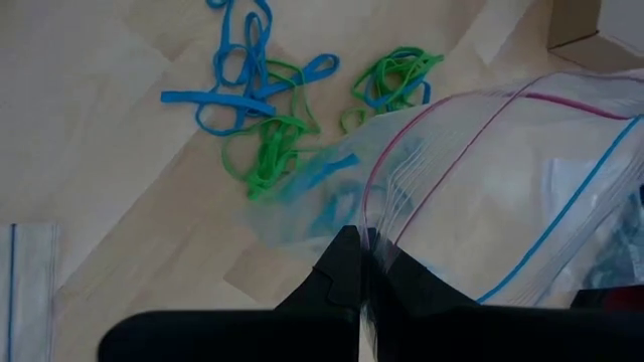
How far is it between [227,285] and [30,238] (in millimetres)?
130

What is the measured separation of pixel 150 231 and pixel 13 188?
0.084 metres

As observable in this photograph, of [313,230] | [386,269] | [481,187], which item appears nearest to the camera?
[386,269]

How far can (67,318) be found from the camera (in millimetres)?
221

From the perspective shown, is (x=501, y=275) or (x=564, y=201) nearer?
(x=501, y=275)

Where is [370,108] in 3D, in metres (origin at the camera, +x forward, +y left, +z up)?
(0.294, -0.041, 0.067)

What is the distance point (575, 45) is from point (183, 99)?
0.400 metres

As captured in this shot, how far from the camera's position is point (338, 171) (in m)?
0.279

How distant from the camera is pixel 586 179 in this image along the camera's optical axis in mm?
398

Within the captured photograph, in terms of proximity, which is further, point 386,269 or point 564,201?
point 564,201

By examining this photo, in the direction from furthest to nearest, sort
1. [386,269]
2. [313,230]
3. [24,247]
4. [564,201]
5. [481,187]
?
1. [564,201]
2. [481,187]
3. [313,230]
4. [24,247]
5. [386,269]

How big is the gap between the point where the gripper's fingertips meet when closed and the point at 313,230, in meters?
0.174

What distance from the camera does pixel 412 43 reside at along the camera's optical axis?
307 mm

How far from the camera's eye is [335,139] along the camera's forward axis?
285 mm

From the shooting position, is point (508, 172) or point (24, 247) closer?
point (24, 247)

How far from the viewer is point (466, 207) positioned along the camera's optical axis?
339 millimetres

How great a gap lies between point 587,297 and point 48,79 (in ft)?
1.926

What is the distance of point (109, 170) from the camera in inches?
8.86

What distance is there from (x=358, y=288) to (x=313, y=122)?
0.225 meters

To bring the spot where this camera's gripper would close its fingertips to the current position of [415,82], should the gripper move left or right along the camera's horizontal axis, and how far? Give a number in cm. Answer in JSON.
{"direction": "right", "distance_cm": 7.2}

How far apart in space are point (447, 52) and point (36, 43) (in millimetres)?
329

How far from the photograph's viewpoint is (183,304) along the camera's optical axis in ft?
0.813

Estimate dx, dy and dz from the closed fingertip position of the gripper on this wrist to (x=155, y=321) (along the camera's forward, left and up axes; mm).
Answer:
(-74, 29, 3)

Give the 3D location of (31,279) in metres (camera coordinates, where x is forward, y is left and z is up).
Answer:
(0.208, 0.189, -0.062)

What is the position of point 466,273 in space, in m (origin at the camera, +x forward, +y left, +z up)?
(0.345, -0.150, -0.096)

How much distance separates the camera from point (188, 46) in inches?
9.40

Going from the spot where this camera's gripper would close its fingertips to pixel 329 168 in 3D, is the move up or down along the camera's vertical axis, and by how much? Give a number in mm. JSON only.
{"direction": "up", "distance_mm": 31}
